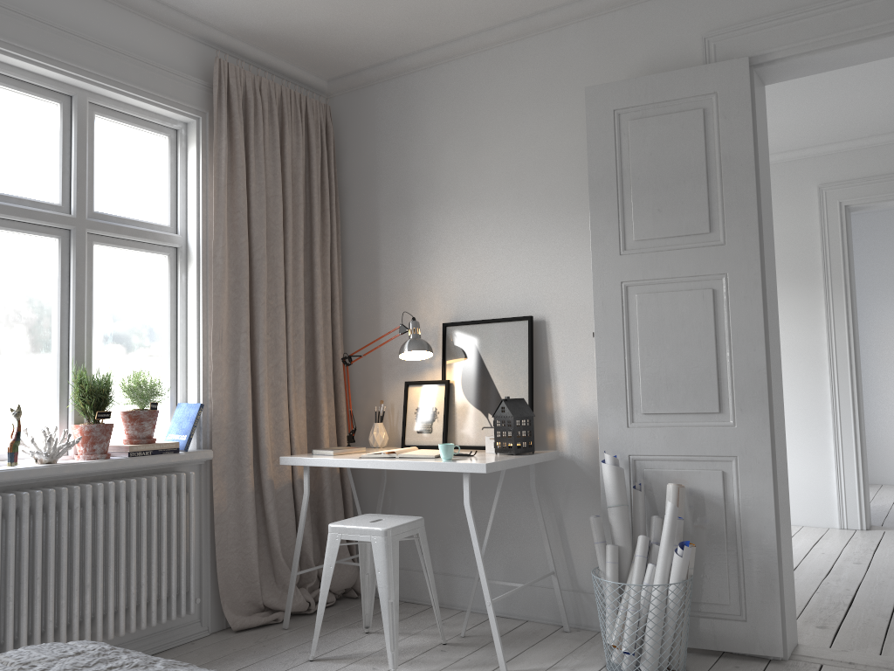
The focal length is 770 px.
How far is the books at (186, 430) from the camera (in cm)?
343.7
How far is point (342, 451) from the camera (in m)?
3.62
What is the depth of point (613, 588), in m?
2.94
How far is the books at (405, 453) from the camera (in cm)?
339.2
